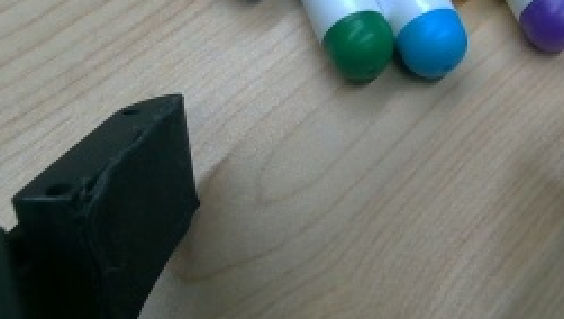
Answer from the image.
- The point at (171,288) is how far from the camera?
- Around 9.9 cm.
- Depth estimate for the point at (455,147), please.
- Around 10.2 cm.
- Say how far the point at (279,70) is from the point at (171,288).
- Around 5.2 cm.
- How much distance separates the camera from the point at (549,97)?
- Around 10.3 cm.
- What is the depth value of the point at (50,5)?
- Around 12.9 cm.
